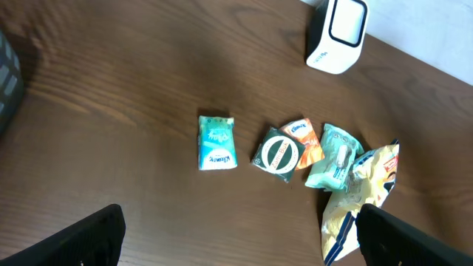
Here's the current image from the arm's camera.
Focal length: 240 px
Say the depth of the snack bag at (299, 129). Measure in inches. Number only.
15.2
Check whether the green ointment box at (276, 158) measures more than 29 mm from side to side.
yes
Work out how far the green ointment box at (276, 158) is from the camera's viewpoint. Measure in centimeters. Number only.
35.5
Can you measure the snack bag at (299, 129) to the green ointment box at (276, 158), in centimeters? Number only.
6.8
